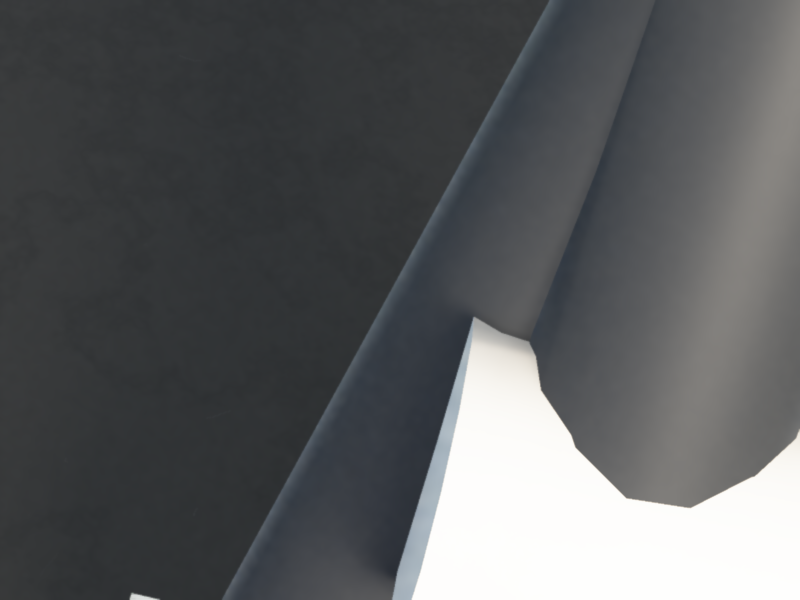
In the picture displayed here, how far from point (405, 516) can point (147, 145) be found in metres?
0.240

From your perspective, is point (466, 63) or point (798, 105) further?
point (466, 63)

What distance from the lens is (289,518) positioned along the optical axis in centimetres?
58.8

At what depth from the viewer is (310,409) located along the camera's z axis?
746mm

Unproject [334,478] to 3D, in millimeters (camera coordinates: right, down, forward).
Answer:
(-12, 32, 573)

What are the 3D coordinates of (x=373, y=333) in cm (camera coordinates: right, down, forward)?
(-0.5, 0.6, 56.7)

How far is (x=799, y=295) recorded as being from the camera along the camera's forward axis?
0.503 metres

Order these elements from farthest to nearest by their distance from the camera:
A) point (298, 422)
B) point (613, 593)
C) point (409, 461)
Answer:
point (298, 422) > point (409, 461) > point (613, 593)

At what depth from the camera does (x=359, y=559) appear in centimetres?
57.4

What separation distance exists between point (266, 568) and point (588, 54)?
0.462 feet

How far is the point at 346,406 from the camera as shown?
0.570 metres

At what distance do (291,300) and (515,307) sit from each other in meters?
0.238

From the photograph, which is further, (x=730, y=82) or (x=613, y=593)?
(x=613, y=593)

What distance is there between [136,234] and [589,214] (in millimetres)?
273

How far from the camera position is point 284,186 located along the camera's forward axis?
2.566ft

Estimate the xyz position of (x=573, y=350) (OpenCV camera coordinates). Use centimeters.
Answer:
(2.8, 0.8, 51.7)

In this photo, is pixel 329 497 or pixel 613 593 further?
pixel 329 497

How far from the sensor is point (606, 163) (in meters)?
0.504

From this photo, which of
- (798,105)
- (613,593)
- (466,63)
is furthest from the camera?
(466,63)

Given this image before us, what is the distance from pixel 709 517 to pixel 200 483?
22.9 centimetres

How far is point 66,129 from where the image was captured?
2.559 ft

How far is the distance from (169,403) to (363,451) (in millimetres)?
182

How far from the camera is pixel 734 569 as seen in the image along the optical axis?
0.520 m
